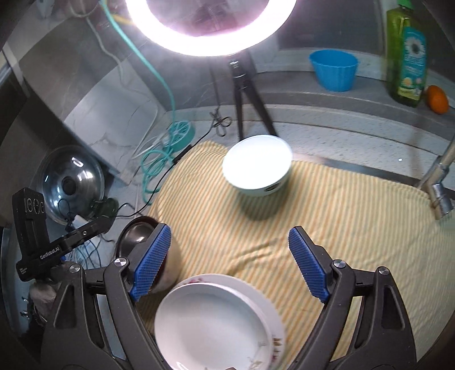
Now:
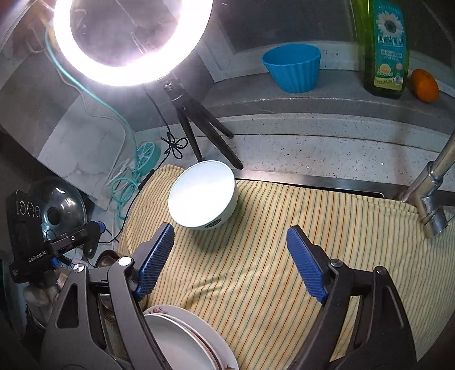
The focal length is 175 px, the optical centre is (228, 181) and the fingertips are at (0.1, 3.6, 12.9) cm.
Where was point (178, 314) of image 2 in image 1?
[222, 282]
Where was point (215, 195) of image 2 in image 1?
[273, 163]
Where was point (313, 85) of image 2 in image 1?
[350, 87]
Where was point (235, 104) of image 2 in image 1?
[282, 93]
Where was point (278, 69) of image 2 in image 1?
[324, 69]
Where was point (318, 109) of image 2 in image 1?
[351, 107]
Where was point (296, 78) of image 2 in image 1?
[338, 79]
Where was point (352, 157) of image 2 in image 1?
[376, 151]
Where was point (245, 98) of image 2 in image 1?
[291, 90]
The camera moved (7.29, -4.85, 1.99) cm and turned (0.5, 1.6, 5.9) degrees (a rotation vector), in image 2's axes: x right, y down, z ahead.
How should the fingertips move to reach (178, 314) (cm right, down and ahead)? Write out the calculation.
Match in image 1: (222, 282)
Lens distortion: too large to triangulate
Estimated depth ≈ 20.2 cm
Right of the camera ≈ -7.6 cm
Down from the camera ≈ 20.4 cm
From the fingertips = (right, down, depth) − fingertips = (-7.6, 20.4, 20.2) − (0.1, 3.6, 12.9) = (-7.7, 16.8, 7.3) cm
Between the fingers? no
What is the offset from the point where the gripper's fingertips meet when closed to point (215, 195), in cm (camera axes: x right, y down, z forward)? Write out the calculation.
Match in image 1: (273, 163)
Lens distortion: small
Without the rotation = (273, 163) rotated by (-0.5, -1.6, -5.9) degrees = (266, 160)
Disparity in x = 266 − 215 = 51 px
Pixels from centre = 266 − 228 = 38 px
Depth = (focal length × move right − pixels from centre × move ahead) ÷ disparity = (175 × 7.29 − 38 × 1.99) ÷ 51 = (1275.75 − 75.62) ÷ 51 = 1200.13 ÷ 51 = 23.5 cm
Right of the camera = (x − centre x) × depth ÷ focal length = (215 − 228) × 23.5 ÷ 175 = -1.7 cm
Down from the camera = (y − centre y) × depth ÷ focal length = (195 − 181) × 23.5 ÷ 175 = 1.9 cm
From the fingertips = (right, down, depth) − fingertips = (-1.7, 1.9, 23.5) − (0.1, 3.6, 12.9) = (-1.8, -1.7, 10.6) cm
Between the fingers? no
